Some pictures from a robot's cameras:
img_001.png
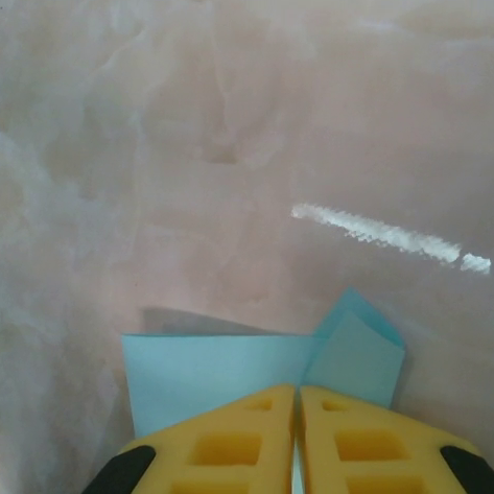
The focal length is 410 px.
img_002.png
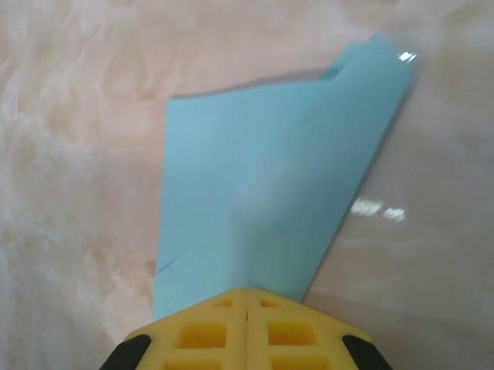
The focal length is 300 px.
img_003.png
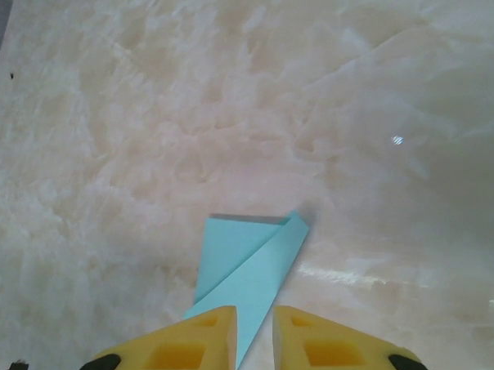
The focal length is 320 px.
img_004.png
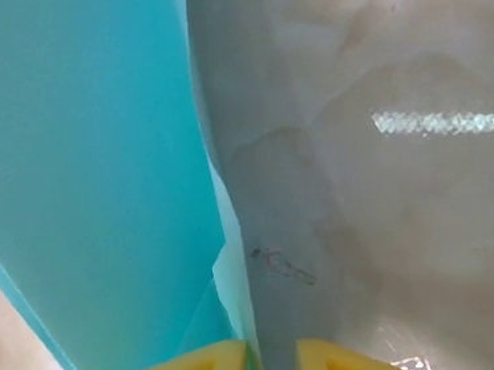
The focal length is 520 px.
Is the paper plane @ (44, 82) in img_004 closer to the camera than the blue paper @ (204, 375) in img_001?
yes

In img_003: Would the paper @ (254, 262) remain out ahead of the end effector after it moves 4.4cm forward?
yes

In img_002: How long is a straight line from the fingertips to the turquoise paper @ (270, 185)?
about 3.7cm

